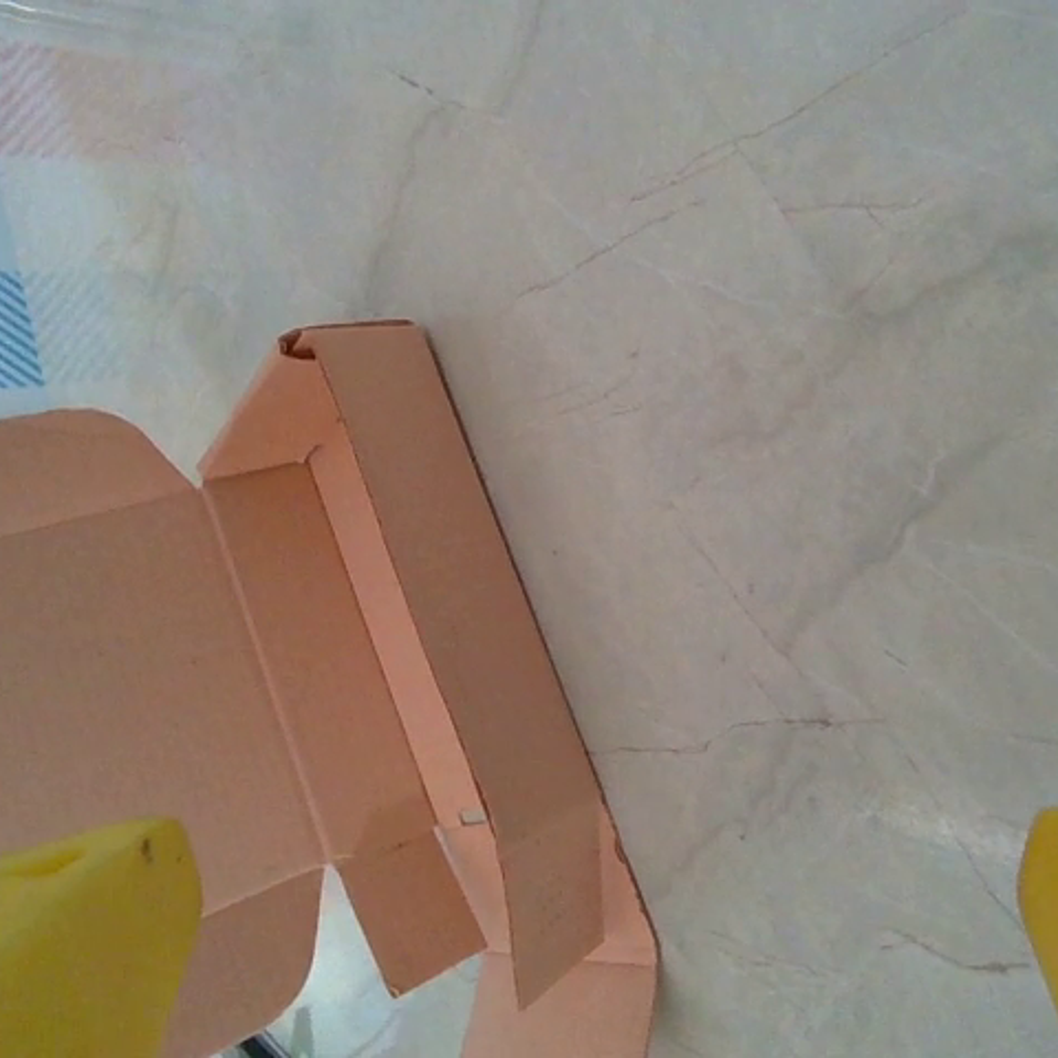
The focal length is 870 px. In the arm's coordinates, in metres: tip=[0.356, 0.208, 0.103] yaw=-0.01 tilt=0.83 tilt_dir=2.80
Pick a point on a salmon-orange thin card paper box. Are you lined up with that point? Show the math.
Salmon-orange thin card paper box: pixel (285, 655)
Spot straight below the gripper: (967, 647)
Error right in the picture: about -0.222 m
Error up in the picture: about -0.051 m
Picture right, in the arm's axes = (cos(yaw), sin(yaw)) = (cos(-0.01), sin(-0.01)) = (1.000, -0.010)
Picture up, in the arm's axes = (-sin(yaw), cos(yaw)) = (0.010, 1.000)
Move = error right * picture right + error up * picture up = -0.222 * (1.000, -0.010) + (-0.051) * (0.010, 1.000) = (-0.223, -0.049) m
New position = tip + move = (0.356, 0.208) + (-0.223, -0.049) = (0.133, 0.159) m
Length of the move = sqrt((-0.223)^2 + (-0.049)^2) = 0.228 m
Lined up (within 0.02 m)? 0.228 >= 0.02, so no
